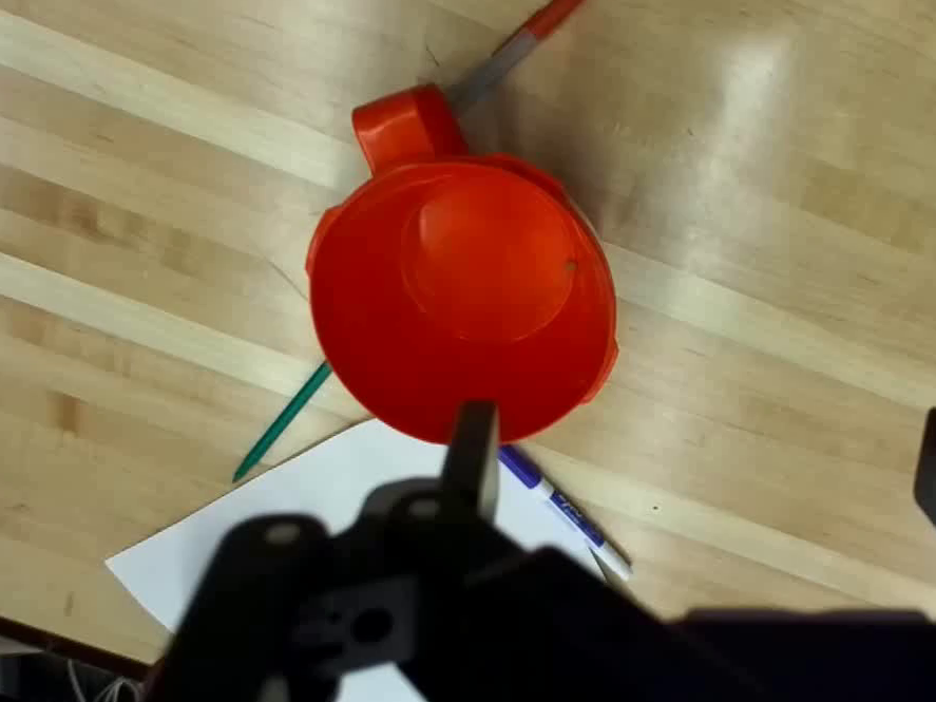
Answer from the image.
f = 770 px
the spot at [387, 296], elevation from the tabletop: 0.9 inches
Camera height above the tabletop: 15.5 inches
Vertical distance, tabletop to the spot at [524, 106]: 0.0 inches
